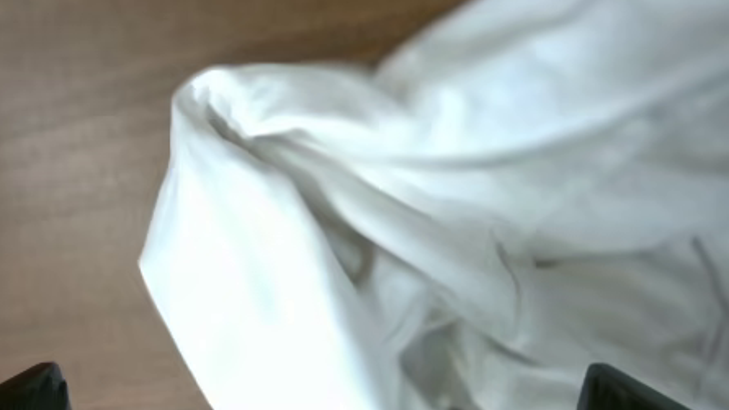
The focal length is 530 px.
1. distance from camera to point (675, 93)?
From the viewpoint of this photo, point (675, 93) is 0.216 metres away.
2. Can you tell if point (260, 247) is more than 0.26 metres away from the camera?
Nope
3. If I'm looking through this camera, how far away is point (509, 139)?
The distance between the lens and point (509, 139) is 0.198 metres.
4. What's farther from the viewpoint: point (268, 196) or point (172, 365)?
Between point (172, 365) and point (268, 196), the one that lies farther from the camera is point (172, 365).
5. For the log: distance between point (260, 247) and point (268, 196)?
In the real scene, point (260, 247) and point (268, 196) are separated by 0.019 metres, point to point.
6. From where this photo was taken, how far away is point (523, 353)?
The camera depth at point (523, 353) is 0.212 metres.
